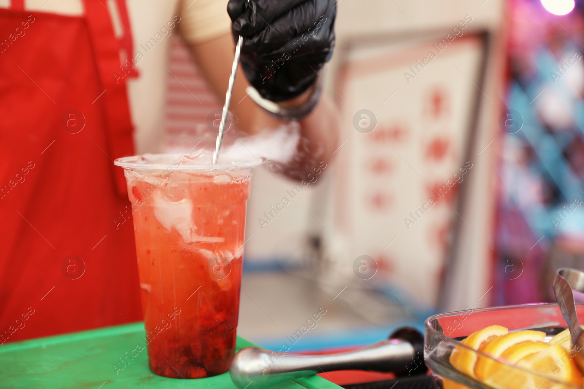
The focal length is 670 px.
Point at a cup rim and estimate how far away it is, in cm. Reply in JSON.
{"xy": [179, 167], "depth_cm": 43.4}
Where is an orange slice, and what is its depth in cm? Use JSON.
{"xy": [501, 347], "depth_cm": 37.4}
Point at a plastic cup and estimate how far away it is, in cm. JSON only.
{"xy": [188, 259], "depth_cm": 45.6}
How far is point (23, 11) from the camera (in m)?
0.602
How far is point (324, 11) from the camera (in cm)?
56.4
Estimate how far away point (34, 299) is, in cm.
61.5
